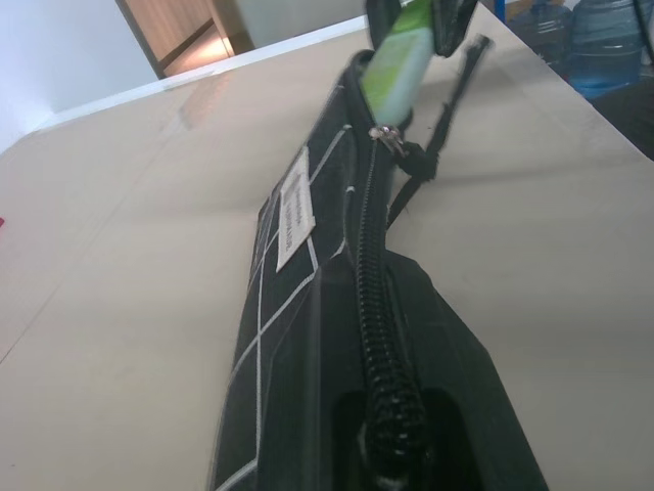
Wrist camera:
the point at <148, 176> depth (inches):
16
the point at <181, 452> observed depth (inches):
7
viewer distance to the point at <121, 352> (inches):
9
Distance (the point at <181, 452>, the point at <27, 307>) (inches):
8
